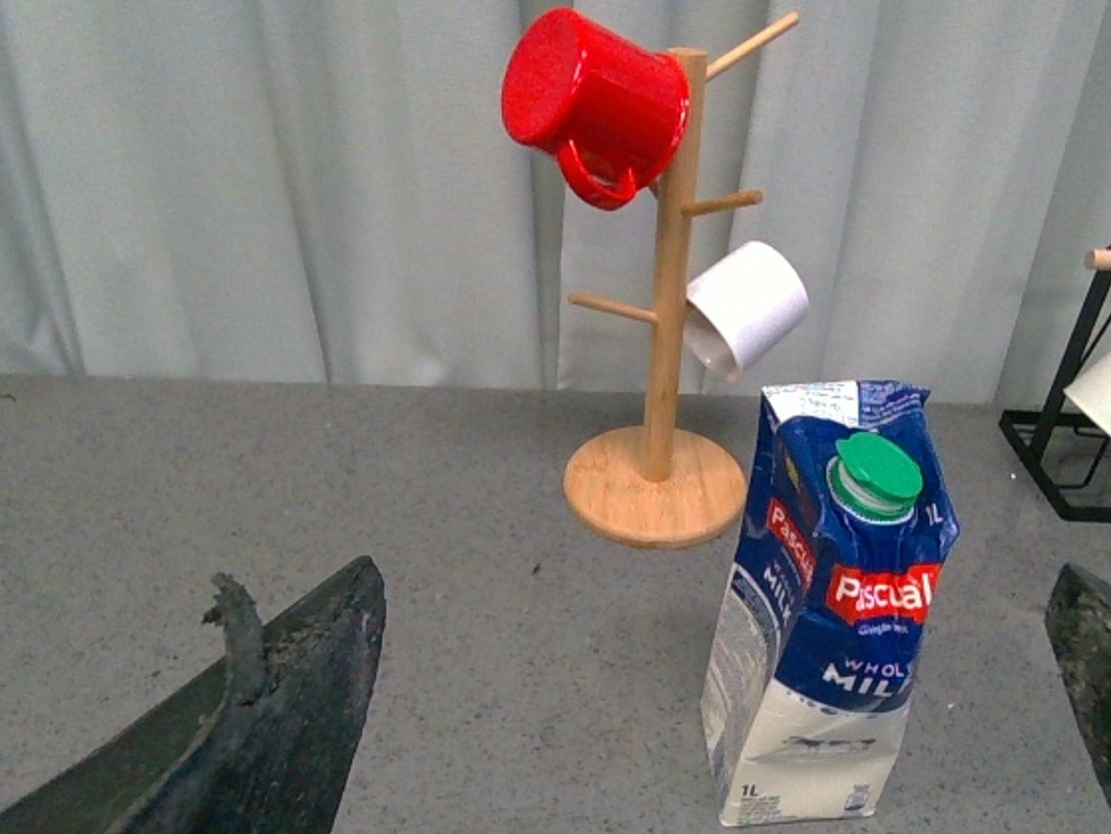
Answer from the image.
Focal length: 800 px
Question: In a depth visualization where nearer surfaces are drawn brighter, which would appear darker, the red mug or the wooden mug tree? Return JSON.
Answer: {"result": "the wooden mug tree"}

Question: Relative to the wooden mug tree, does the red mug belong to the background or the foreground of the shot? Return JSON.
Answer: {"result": "the foreground"}

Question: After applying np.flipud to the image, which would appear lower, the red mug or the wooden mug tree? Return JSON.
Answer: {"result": "the red mug"}

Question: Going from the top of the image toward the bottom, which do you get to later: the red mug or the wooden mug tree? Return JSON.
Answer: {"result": "the wooden mug tree"}

